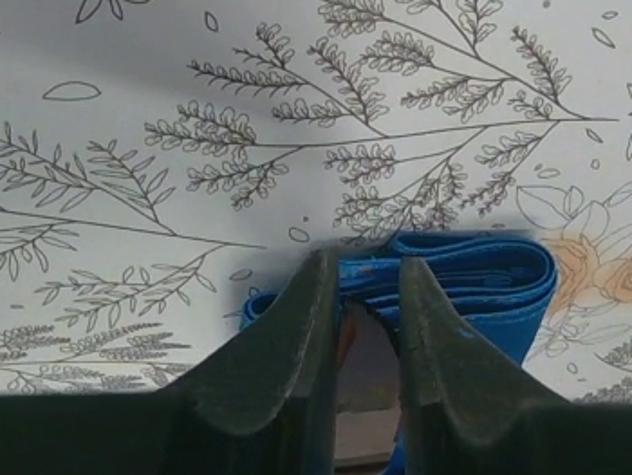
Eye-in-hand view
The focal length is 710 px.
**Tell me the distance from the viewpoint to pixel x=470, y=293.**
Roughly 20.4cm from the viewpoint.

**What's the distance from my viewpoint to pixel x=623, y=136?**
Somewhere near 18.9cm.

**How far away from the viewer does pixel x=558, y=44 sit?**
Somewhere near 16.4cm.

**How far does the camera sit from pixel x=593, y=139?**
18.7cm from the camera.

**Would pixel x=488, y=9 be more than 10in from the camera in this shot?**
nope

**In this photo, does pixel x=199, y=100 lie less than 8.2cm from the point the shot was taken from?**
nope

